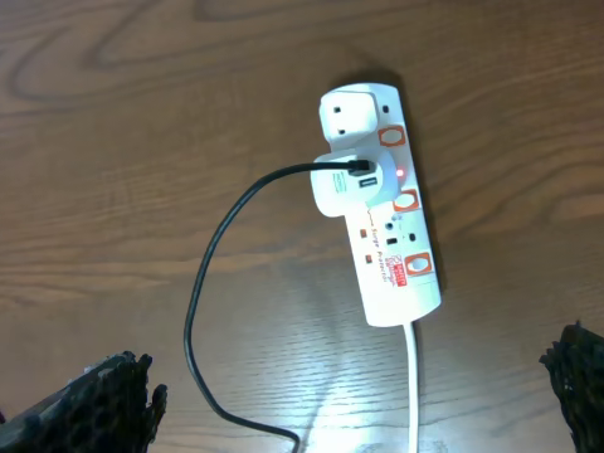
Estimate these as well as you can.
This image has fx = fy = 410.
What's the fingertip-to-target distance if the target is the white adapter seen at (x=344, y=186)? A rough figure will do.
Roughly 24 centimetres
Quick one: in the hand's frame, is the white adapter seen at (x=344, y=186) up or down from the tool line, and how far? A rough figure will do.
Down 4 centimetres
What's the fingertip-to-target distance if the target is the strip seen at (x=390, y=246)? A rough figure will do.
Roughly 26 centimetres
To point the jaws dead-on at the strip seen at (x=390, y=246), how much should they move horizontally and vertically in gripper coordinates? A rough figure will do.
Right 5 centimetres, down 9 centimetres
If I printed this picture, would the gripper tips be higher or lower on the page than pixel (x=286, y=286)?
Lower
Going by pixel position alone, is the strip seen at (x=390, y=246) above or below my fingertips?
Above
